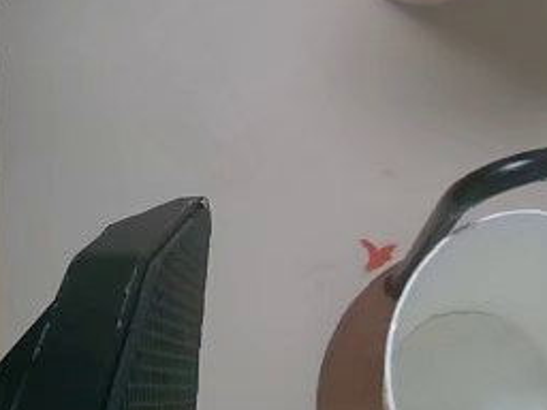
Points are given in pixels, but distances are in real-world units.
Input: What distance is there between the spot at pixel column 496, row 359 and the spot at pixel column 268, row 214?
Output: approx. 3.6 in
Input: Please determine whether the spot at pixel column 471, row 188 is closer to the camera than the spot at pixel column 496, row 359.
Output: yes
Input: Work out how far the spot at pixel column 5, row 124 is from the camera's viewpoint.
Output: approx. 12.0 in
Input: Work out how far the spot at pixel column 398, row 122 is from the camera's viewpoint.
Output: approx. 11.9 in
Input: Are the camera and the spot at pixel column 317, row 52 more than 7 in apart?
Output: yes
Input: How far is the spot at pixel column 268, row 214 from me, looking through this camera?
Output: approx. 11.6 in
